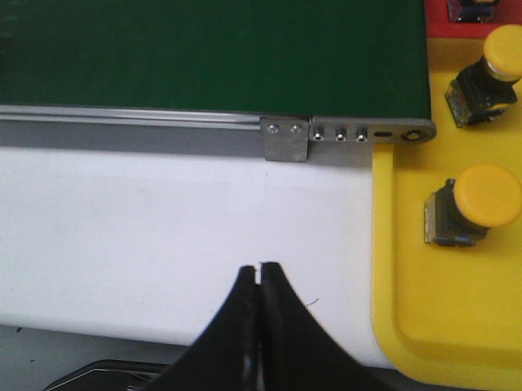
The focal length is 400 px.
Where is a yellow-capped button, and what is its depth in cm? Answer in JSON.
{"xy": [488, 191], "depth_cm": 23.1}
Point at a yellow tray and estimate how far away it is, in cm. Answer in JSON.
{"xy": [449, 301], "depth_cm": 28.2}
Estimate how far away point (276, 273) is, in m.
0.105
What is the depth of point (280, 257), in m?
0.303
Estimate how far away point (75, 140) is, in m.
0.348
